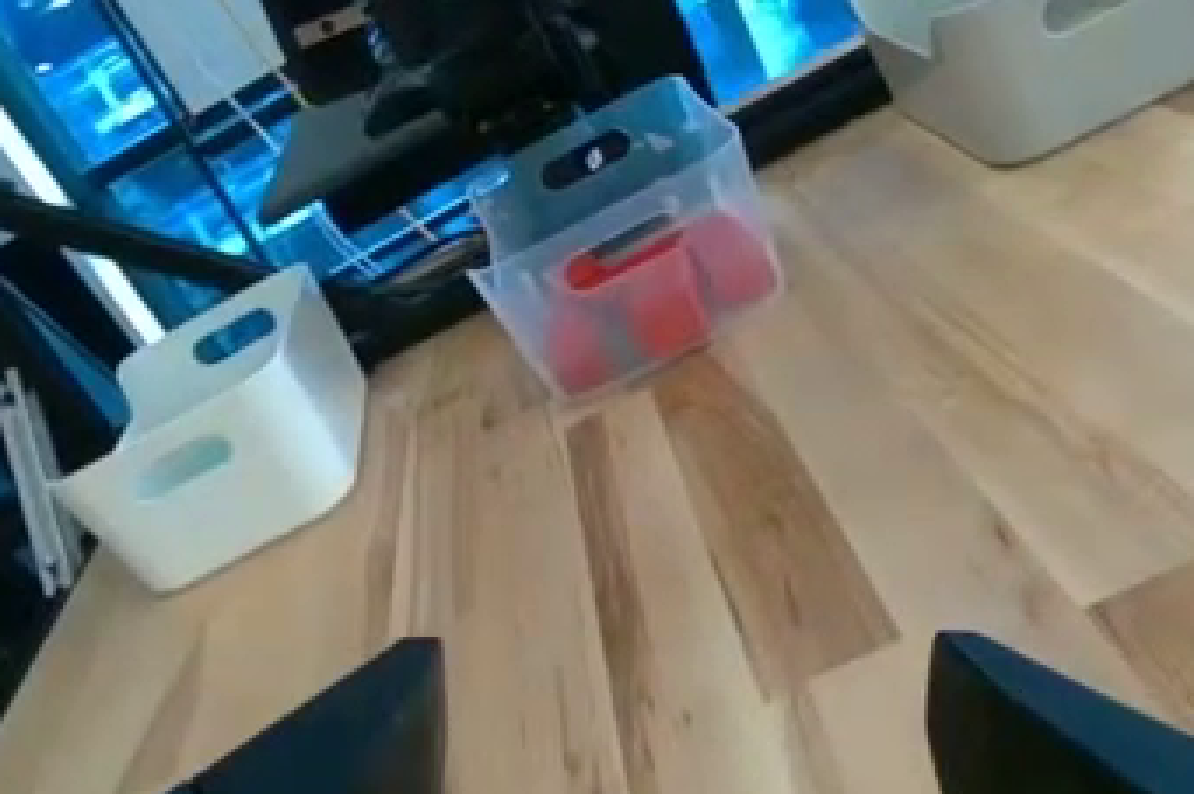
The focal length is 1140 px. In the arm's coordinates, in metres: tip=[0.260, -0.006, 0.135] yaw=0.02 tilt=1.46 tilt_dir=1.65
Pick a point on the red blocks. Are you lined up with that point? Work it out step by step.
Red blocks: pixel (642, 285)
Spot straight below the gripper: below the picture
Gap right in the picture ≈ -0.032 m
Gap up in the picture ≈ 0.412 m
Picture right, in the arm's axes = (cos(yaw), sin(yaw)) = (cos(0.02), sin(0.02)) = (1.000, 0.020)
Picture up, in the arm's axes = (-sin(yaw), cos(yaw)) = (-0.020, 1.000)
Move = gap right × picture right + gap up × picture up = -0.032 × (1.000, 0.020) + 0.412 × (-0.020, 1.000) = (-0.040, 0.411) m
Target = tip + move = (0.260, -0.006) + (-0.040, 0.411) = (0.220, 0.405) m
Length of the move = √((-0.040)² + 0.411²) = 0.413 m
Lined up (within 0.02 m)? 0.413 ≥ 0.02, so no
